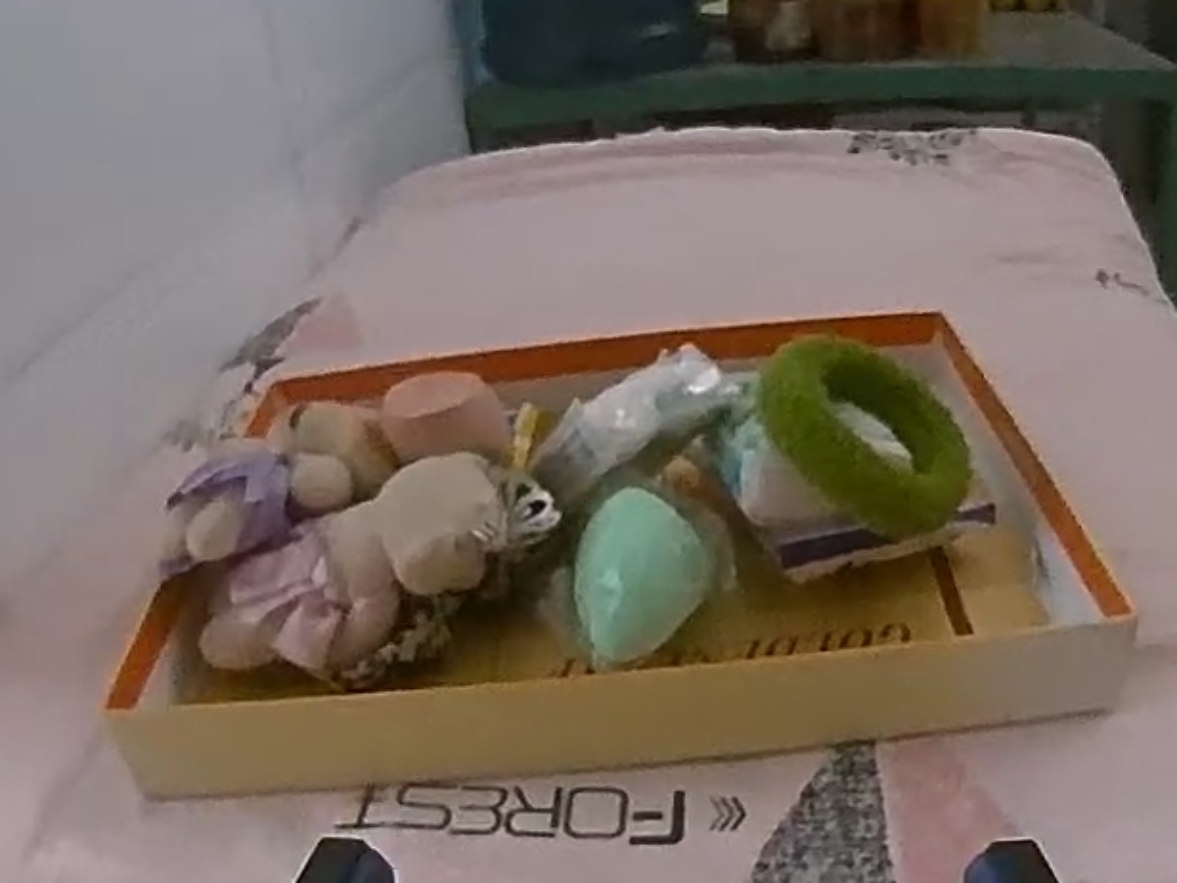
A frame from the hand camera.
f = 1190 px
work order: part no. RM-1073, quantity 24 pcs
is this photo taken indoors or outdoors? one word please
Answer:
indoors
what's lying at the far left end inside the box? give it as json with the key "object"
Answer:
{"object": "small stuffed toy in purple clothing"}
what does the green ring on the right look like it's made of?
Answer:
it looks like soft, fuzzy fabric, something like terry cloth.
What's the depth to the green egg at column 640, row 567 (centimeters)? Digits only.
Answer:
35.0
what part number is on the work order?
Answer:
the part number on the work order is RM-1073.
teleop here, will the green egg at column 640, row 567 fit between the pads at 10cm open? Return a boolean.
Answer:
true
